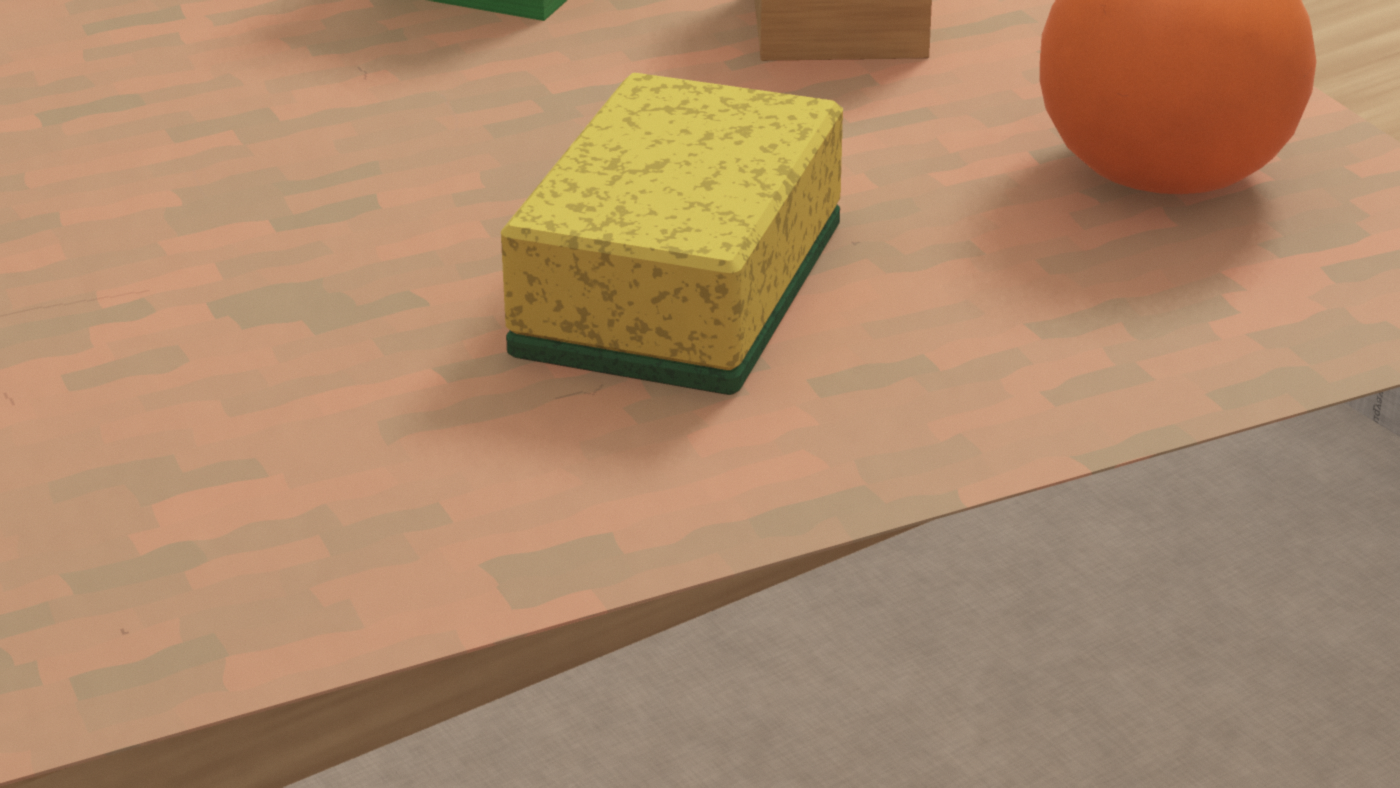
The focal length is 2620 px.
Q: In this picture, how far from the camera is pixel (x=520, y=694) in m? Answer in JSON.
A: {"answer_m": 1.81}
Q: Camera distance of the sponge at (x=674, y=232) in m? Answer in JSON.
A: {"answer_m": 0.59}
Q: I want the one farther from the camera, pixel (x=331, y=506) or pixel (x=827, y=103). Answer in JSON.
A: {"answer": "pixel (x=827, y=103)"}
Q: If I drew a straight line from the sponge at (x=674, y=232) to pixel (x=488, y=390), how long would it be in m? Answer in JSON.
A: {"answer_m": 0.06}
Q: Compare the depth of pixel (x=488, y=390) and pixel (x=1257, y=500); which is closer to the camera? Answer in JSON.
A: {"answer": "pixel (x=488, y=390)"}
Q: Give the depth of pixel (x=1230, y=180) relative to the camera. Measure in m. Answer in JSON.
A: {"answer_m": 0.66}
